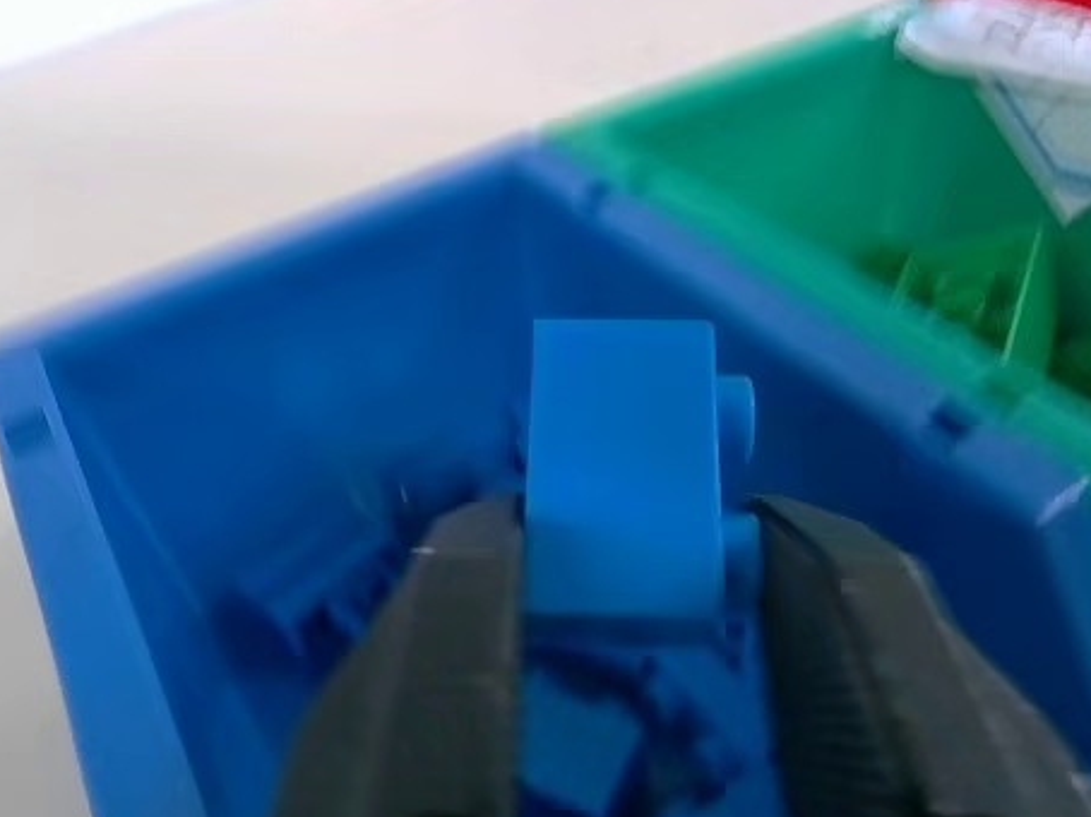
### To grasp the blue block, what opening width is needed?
0.019 metres

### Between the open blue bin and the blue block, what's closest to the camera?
the blue block

